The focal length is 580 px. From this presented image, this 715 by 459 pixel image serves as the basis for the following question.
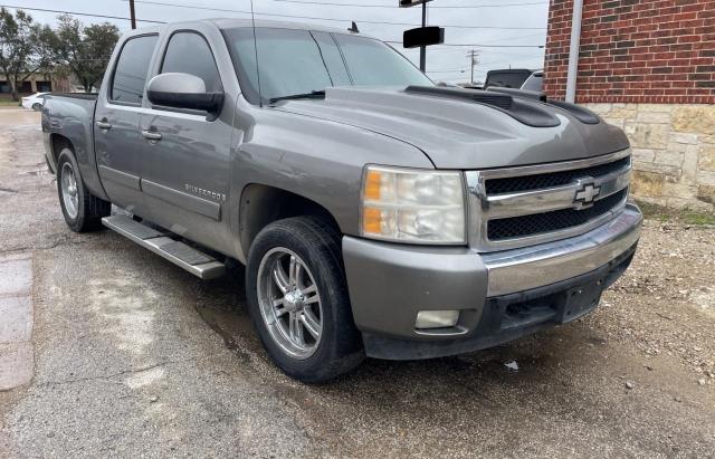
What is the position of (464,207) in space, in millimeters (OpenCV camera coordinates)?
(432, -90, 2363)

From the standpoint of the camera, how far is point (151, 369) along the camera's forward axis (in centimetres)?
321

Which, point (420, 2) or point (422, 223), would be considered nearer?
point (422, 223)

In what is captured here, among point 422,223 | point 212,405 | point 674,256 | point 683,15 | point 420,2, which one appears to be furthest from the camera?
point 420,2

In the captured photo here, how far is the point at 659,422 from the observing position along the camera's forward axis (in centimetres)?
277

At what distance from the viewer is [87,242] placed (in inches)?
225

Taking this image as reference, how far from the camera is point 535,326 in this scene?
2.65 meters

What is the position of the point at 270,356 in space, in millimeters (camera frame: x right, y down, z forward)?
(-477, 702, 3217)

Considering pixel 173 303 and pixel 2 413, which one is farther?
pixel 173 303

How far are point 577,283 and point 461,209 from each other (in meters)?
0.73

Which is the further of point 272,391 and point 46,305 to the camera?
point 46,305

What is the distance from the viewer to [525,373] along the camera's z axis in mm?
3215

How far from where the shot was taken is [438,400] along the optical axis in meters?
2.94

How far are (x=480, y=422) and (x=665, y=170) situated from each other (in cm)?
494

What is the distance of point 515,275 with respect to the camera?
241 cm

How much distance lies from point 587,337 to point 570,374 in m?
0.55

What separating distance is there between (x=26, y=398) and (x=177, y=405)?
77cm

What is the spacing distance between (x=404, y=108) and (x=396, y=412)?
1.49 metres

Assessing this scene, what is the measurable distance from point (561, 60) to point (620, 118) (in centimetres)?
109

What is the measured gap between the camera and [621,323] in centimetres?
386

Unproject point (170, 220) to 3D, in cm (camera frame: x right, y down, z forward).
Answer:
(-131, -6, 409)

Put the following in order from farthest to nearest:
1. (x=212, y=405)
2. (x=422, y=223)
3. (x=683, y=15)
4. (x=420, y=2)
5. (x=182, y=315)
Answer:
(x=420, y=2) → (x=683, y=15) → (x=182, y=315) → (x=212, y=405) → (x=422, y=223)

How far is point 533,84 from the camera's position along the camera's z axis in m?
9.50
